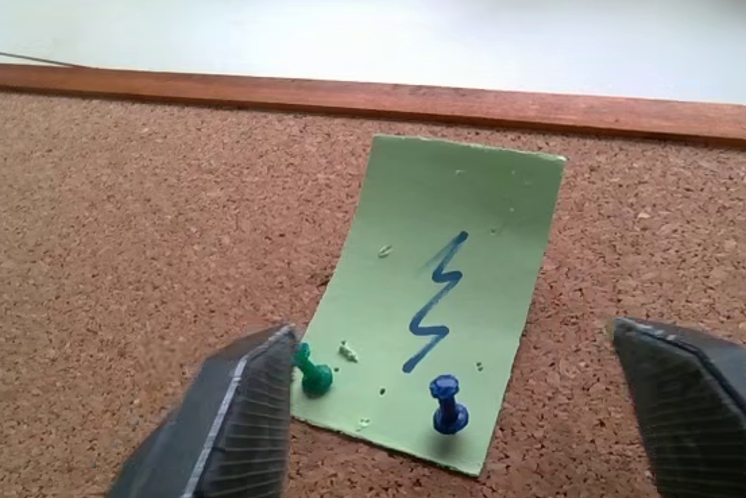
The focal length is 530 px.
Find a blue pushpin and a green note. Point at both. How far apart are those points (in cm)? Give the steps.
Blue pushpin: pixel (449, 417), depth ~ 10.5 cm
Green note: pixel (447, 208), depth ~ 13.5 cm
Gap across the image ~ 4.8 cm
Depth gap = 13.5 - 10.5 = 3.0 cm
Distance = sqrt(gap across the image**2 + depth gap**2) = sqrt(4.8**2 + 3.0**2) = 5.7 cm
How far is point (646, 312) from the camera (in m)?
0.124
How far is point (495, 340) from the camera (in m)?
0.122
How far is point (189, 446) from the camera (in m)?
0.063
